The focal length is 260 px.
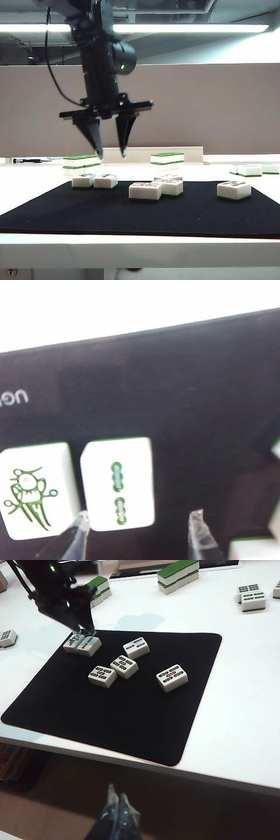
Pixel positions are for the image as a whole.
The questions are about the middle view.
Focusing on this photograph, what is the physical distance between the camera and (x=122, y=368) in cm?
13.4

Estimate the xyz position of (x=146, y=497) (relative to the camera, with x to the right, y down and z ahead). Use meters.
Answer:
(0.003, 0.039, 0.134)

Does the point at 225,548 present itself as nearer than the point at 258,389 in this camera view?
No

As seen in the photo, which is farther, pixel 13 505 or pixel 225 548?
pixel 225 548

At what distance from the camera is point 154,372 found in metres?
0.13

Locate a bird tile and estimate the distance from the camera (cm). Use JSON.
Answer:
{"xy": [33, 486], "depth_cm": 13.1}

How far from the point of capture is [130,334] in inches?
5.04

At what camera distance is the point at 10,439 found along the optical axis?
147mm

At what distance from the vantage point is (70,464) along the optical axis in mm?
140

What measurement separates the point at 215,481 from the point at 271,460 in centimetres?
3.5

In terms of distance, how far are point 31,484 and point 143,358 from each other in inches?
3.17

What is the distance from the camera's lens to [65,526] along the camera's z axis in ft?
0.46

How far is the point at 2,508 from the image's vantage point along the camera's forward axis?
135mm

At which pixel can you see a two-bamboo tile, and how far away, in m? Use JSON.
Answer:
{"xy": [118, 481], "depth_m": 0.131}

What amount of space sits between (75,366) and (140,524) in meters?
0.09

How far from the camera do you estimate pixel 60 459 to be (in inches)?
5.12

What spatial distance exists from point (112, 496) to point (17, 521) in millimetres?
49

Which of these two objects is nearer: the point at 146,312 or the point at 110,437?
the point at 146,312

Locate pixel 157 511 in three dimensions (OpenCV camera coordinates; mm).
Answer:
(11, 57, 164)
